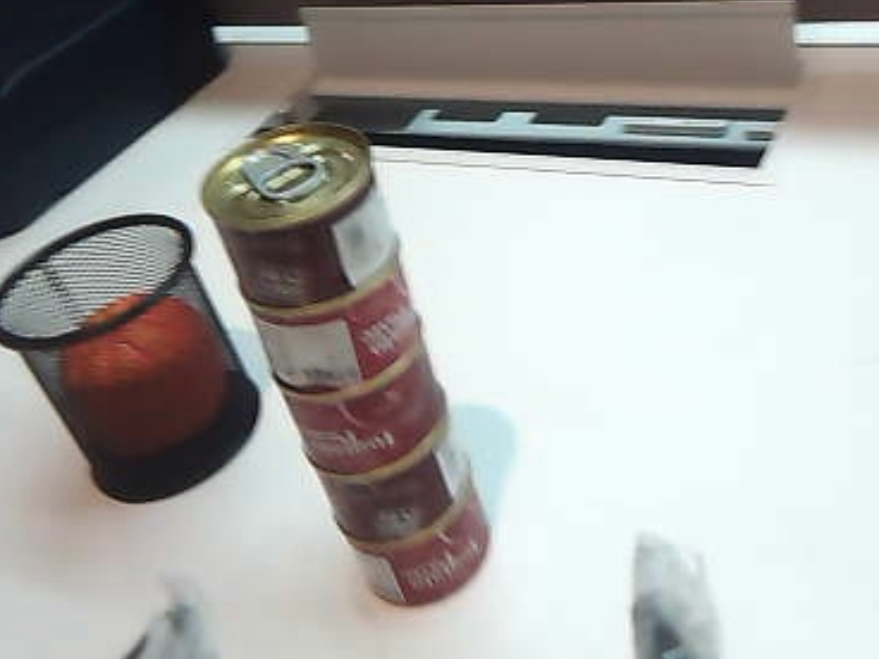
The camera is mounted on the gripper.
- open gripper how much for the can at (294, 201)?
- To fit around the can at (294, 201), the fingers should spread 48 millimetres.
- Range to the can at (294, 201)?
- Measured from the camera, the can at (294, 201) is 328 millimetres away.
